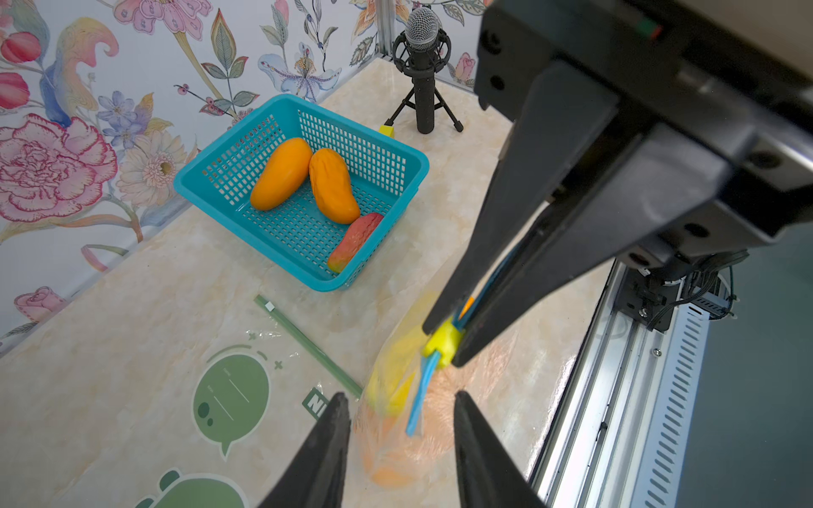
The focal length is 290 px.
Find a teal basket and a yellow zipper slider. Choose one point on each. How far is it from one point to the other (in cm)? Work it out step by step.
Teal basket: pixel (197, 193), depth ≈ 47.1 cm
Yellow zipper slider: pixel (442, 345), depth ≈ 10.0 cm
Gap in the image plane ≈ 37.1 cm
Depth gap = 47.1 − 10.0 = 37.1 cm
Total distance = √(gap in the image plane² + depth gap²) = √(37.1² + 37.1²) = 52.5 cm
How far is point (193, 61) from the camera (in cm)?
49.2
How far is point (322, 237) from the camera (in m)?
0.507
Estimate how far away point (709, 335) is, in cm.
40.7
